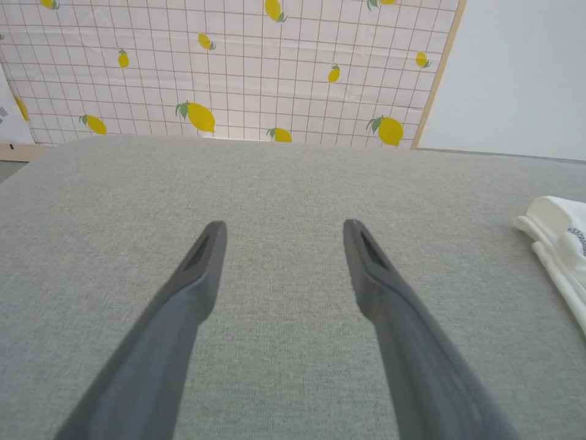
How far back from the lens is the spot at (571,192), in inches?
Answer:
15.1
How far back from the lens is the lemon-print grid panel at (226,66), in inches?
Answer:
32.4
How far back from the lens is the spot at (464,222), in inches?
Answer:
12.1
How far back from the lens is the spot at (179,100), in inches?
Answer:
34.6
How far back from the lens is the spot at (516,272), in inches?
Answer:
10.2
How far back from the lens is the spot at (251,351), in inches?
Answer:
7.6
